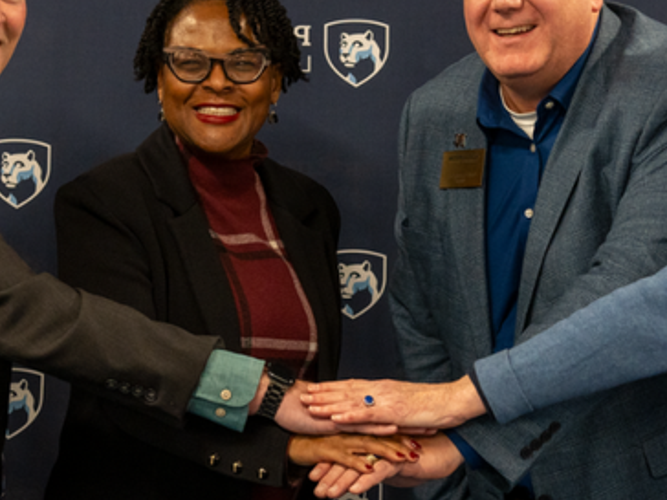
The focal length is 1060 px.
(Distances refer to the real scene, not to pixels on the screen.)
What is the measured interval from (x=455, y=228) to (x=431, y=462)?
0.51 m

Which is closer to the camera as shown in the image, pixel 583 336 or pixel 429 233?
pixel 583 336

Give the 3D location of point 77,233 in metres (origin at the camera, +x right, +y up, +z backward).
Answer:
(-0.56, 0.04, -2.33)

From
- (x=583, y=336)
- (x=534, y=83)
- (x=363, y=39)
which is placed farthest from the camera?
(x=363, y=39)

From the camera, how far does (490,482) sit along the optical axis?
2340 mm

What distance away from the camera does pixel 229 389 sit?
2.13 m

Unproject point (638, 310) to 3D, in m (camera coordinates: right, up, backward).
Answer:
(0.55, -0.11, -1.90)

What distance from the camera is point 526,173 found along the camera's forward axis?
90.2 inches

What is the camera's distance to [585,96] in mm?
2221

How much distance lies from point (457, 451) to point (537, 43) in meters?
0.87

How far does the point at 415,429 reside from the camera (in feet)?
7.28

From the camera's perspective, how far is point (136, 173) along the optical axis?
2.41 metres

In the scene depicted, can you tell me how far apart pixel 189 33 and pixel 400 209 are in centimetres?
63

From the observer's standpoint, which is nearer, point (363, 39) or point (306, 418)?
point (306, 418)

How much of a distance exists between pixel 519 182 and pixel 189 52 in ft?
2.62

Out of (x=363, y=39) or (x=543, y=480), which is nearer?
(x=543, y=480)

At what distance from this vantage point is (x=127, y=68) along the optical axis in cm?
306

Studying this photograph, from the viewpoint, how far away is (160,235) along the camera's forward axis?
2.34 meters

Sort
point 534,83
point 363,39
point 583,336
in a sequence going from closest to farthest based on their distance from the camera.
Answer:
point 583,336 → point 534,83 → point 363,39

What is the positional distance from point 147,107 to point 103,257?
89 cm

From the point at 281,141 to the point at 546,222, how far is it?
112 centimetres

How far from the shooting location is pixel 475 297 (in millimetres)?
2278

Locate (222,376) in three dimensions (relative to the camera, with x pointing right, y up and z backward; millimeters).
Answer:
(-223, -254, -2130)
